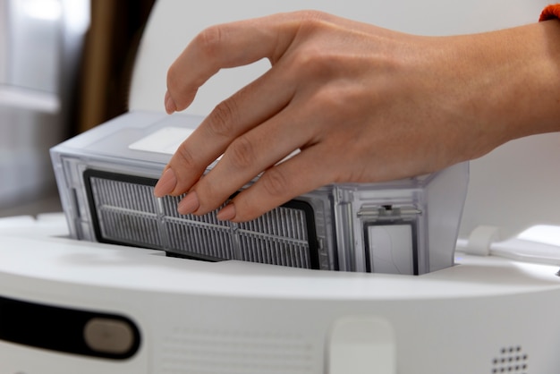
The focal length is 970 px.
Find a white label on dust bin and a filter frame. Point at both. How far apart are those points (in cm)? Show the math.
White label on dust bin: at (163, 140), depth ≈ 44.8 cm
Filter frame: at (182, 252), depth ≈ 43.4 cm
Offset across the image ≈ 5.2 cm
Depth offset = 44.8 - 43.4 = 1.4 cm
Total distance = √(offset across the image² + depth offset²) = √(5.2² + 1.4²) = 5.4 cm
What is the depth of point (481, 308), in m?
0.36
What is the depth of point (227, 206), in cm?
40.3
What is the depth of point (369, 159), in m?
0.39
